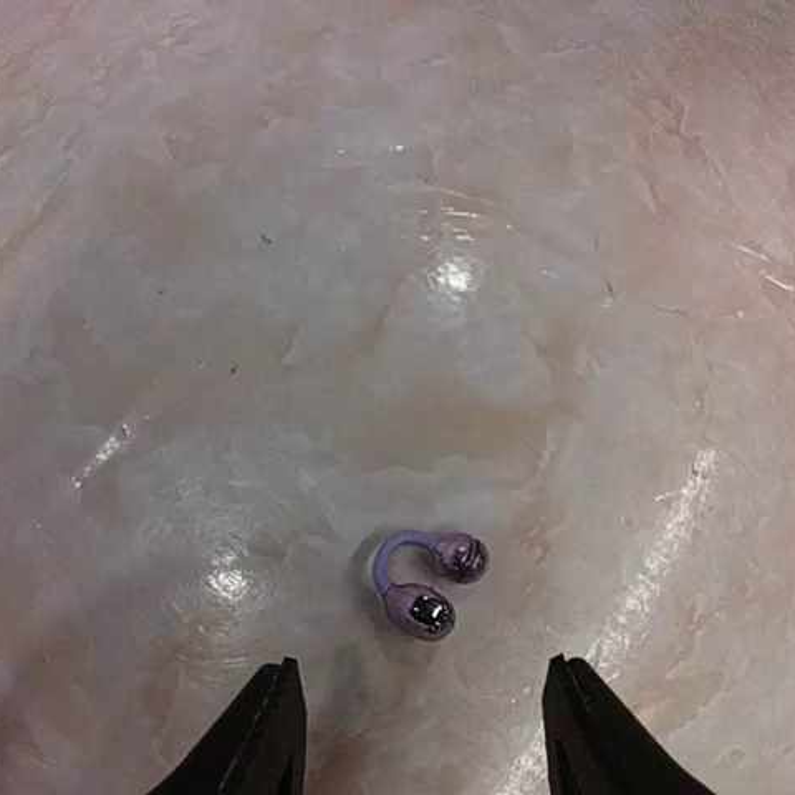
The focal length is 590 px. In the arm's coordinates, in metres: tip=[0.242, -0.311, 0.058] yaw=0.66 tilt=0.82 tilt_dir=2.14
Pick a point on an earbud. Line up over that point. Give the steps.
Earbud: at (416, 605)
Spot straight below the gripper: (403, 663)
Gap right in the image ≈ 0.003 m
Gap up in the image ≈ 0.015 m
Image right, in the arm's axes = (cos(yaw), sin(yaw)) = (cos(0.66), sin(0.66)) = (0.790, 0.613)
Image up, in the arm's axes = (-sin(yaw), cos(yaw)) = (-0.613, 0.790)
Move = gap right * image right + gap up * image up = 0.003 * (0.790, 0.613) + 0.015 * (-0.613, 0.790) = (-0.007, 0.014) m
New position = tip + move = (0.242, -0.311) + (-0.007, 0.014) = (0.235, -0.297) m
Distance to move = sqrt((-0.007)^2 + 0.014^2) = 0.016 m
Lined up already (within 0.02 m)? 0.016 < 0.02, so yes
